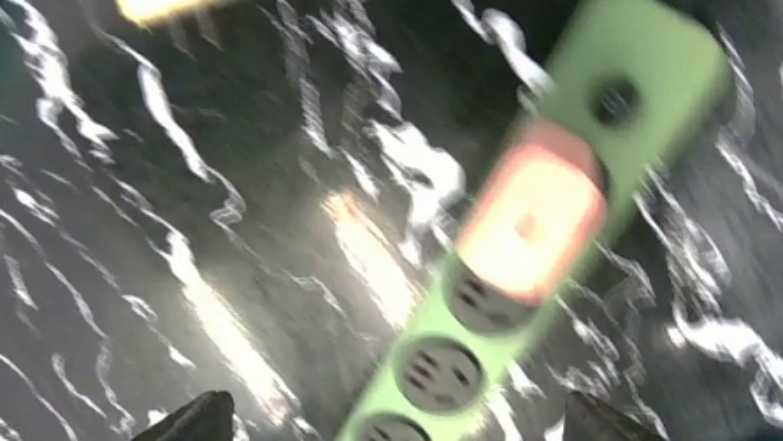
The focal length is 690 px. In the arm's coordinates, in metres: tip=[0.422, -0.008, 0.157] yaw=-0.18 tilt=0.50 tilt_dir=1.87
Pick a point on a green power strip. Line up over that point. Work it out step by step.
Green power strip: at (399, 440)
Going straight down, the gripper lands at: (487, 216)
Gap right in the image ≈ -0.030 m
Gap up in the image ≈ -0.095 m
Image right, in the arm's axes = (cos(yaw), sin(yaw)) = (cos(-0.18), sin(-0.18)) = (0.984, -0.179)
Image up, in the arm's axes = (-sin(yaw), cos(yaw)) = (0.179, 0.984)
Move = gap right * image right + gap up * image up = -0.030 * (0.984, -0.179) + (-0.095) * (0.179, 0.984) = (-0.047, -0.088) m
Target = tip + move = (0.422, -0.008) + (-0.047, -0.088) = (0.375, -0.096) m
Distance to move = sqrt((-0.047)^2 + (-0.088)^2) = 0.100 m
Lined up before the move (within 0.02 m)? 0.100 >= 0.02, so no
